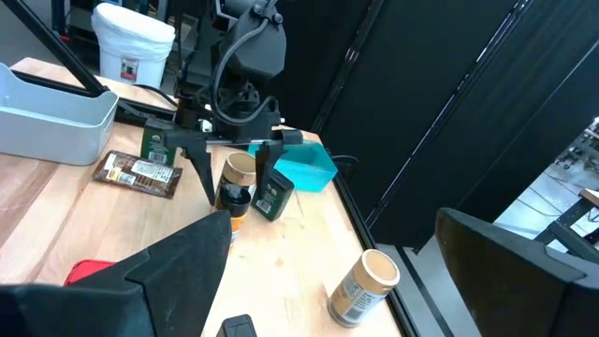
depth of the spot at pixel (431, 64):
1316 millimeters.
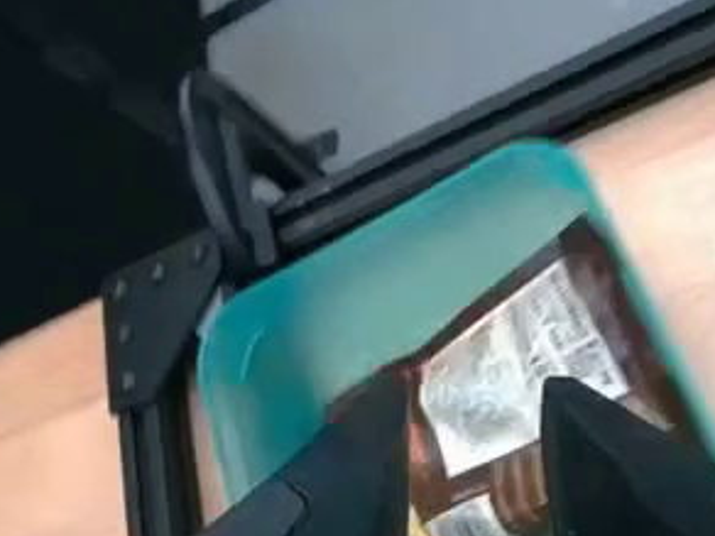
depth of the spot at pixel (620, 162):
262 millimeters.
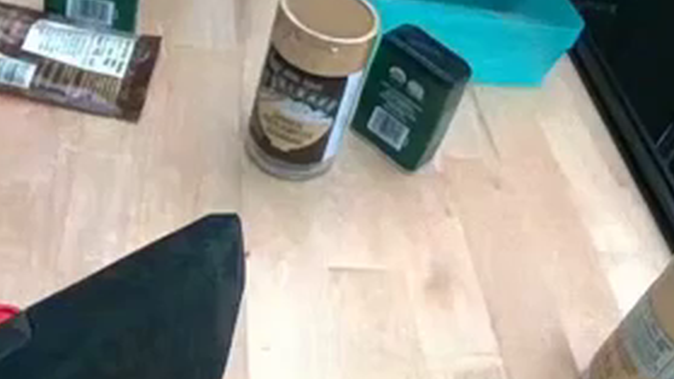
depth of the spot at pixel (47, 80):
493 millimeters.
